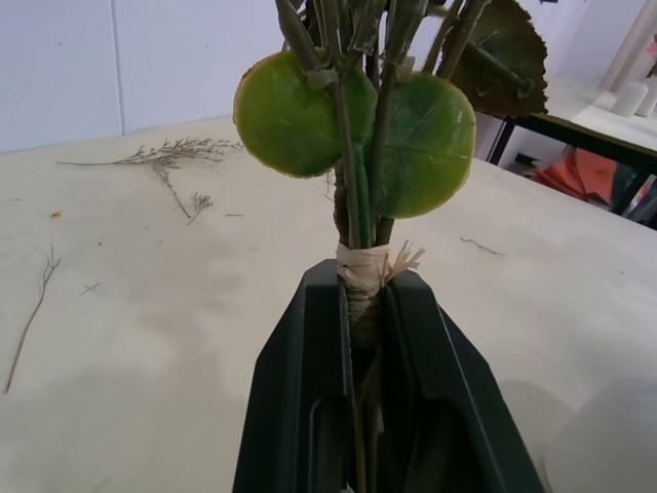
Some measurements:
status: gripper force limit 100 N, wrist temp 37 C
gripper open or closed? Closed on the stems.
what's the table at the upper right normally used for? It gives a raised flat surface to put things on or work at.
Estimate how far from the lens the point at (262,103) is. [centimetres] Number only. 7.7
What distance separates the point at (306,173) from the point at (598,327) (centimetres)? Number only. 42.5
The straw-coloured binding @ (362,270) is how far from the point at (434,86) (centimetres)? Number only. 3.8
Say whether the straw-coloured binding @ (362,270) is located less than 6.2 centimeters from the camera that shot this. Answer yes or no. No
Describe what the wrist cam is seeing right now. Two black gripper fingers are holding a bundle of stems with round green leaves, tied with a pale fibrous wrap. Behind it is a whitish surface with dry twigs and small bits of debris scattered on it. There's a pale wall at the back, and another table with a dark edge at the upper right.
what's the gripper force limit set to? 100 N
